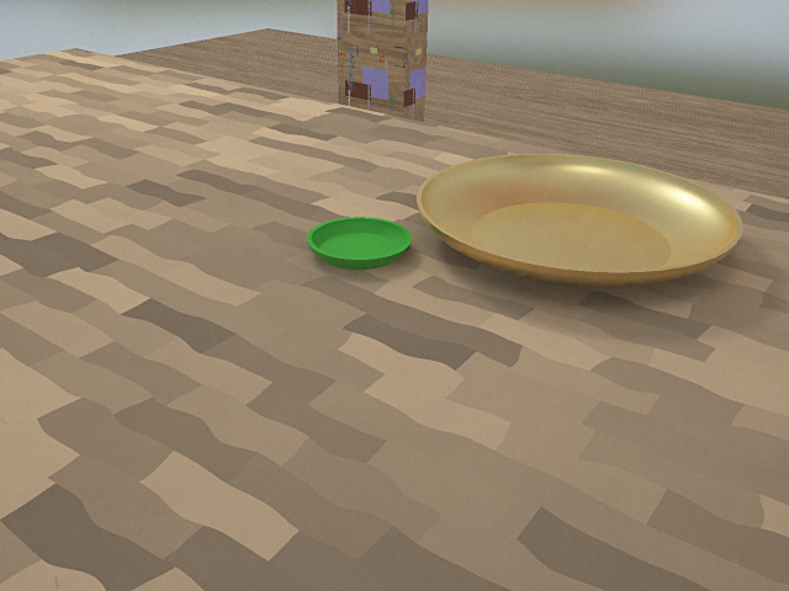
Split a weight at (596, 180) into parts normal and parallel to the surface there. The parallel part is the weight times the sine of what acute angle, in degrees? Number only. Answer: 34
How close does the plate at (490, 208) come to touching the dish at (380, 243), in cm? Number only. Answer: 1.1
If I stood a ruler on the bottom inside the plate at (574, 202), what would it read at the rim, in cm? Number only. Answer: 2.2
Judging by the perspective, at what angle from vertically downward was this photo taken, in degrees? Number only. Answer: 62
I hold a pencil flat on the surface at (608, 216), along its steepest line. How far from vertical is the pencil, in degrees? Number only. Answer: 89
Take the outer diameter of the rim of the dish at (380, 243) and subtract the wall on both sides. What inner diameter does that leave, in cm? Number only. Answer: 5.3
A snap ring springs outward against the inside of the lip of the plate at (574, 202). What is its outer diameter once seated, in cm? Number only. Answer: 17.4
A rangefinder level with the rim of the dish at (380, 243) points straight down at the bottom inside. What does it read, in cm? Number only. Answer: 0.7
